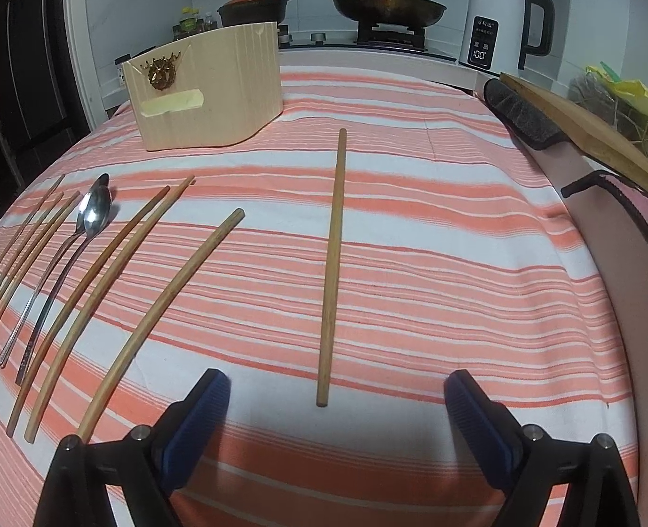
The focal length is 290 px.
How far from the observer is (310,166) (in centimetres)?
22.2

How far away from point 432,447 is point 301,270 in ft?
0.34

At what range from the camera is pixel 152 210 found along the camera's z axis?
0.20 metres

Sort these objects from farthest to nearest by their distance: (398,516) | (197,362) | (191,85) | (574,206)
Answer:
1. (191,85)
2. (574,206)
3. (197,362)
4. (398,516)

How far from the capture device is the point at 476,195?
187mm

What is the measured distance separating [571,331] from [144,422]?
213mm

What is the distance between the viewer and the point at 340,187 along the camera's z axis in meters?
0.20

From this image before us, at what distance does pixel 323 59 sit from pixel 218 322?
22.66 inches

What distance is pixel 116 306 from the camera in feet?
0.46

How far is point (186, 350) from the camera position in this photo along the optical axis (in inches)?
4.75

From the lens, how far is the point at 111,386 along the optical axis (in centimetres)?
10.5

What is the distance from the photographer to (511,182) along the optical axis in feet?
0.65

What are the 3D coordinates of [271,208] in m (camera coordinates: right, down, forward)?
(-0.035, -0.037, 0.187)

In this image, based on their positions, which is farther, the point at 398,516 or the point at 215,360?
the point at 215,360

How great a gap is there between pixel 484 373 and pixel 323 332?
0.246ft

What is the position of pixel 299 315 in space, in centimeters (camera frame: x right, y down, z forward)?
(-1.1, 2.4, 13.2)

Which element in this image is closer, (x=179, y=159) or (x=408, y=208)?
(x=408, y=208)

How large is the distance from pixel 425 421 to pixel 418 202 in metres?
0.14

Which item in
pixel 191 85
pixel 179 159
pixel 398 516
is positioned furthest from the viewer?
pixel 179 159

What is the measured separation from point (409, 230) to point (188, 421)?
0.488ft

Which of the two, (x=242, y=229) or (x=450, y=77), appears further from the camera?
(x=450, y=77)

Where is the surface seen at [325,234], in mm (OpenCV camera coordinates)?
(1, -17, 168)

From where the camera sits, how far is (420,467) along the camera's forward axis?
0.08 meters
